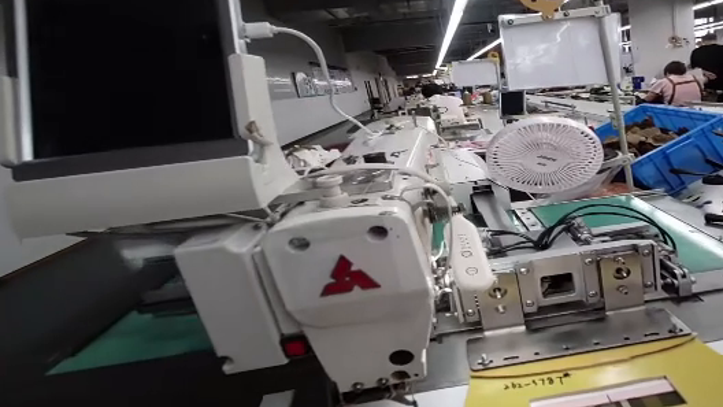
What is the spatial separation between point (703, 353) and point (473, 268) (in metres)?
0.26

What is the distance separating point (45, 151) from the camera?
1.167 feet

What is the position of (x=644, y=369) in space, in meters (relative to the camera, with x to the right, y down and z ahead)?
(0.257, 0.203, 0.383)

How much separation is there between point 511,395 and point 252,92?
1.286 ft

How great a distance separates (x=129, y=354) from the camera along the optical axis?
0.70 meters

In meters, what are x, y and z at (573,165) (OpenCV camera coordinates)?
(0.305, -0.070, 0.580)

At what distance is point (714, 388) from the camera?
0.34 metres

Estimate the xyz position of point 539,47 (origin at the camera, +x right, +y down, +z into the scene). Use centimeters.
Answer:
(39.5, -47.2, 87.5)

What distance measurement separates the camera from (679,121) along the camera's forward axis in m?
1.31

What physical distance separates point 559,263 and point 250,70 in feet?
1.23

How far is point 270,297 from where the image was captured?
34.3 cm

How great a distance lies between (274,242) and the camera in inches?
12.46

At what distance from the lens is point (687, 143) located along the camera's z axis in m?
1.13

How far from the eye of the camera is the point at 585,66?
2.932 ft

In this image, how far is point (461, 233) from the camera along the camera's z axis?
0.38 metres
